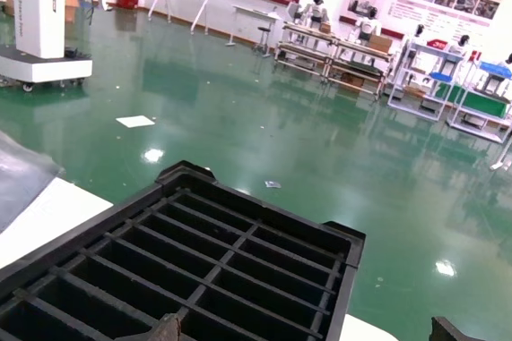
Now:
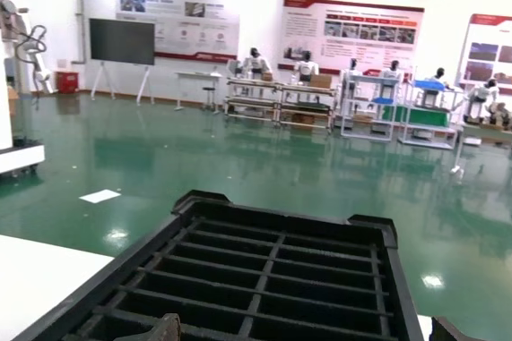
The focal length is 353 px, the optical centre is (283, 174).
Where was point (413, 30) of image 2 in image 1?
[496, 4]
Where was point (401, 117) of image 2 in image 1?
[455, 98]
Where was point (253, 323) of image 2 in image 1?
[186, 315]
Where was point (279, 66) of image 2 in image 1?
[340, 18]
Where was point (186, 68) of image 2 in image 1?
[245, 3]
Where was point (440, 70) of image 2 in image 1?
out of view
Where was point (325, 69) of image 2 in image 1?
[387, 30]
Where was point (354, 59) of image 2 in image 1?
[422, 25]
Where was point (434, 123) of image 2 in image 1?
[490, 111]
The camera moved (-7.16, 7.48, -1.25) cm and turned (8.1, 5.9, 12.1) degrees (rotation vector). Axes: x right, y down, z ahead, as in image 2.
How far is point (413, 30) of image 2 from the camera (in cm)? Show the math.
In image 1: (496, 4)
Lens distortion: small
With the camera's turn undone = (496, 4) rotated by (-8.1, -5.9, -12.1) degrees = (408, 36)
Disparity in y = 36 - 30 = 6 px, too small to triangulate
Depth by eye: about 612.6 cm
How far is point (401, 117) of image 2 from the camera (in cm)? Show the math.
In image 1: (455, 98)
Lens distortion: small
With the camera's turn undone = (455, 98) rotated by (-8.1, -5.9, -12.1) degrees = (395, 122)
Disparity in x = 395 - 401 = -6 px, too small to triangulate
Depth by eye: about 595.4 cm
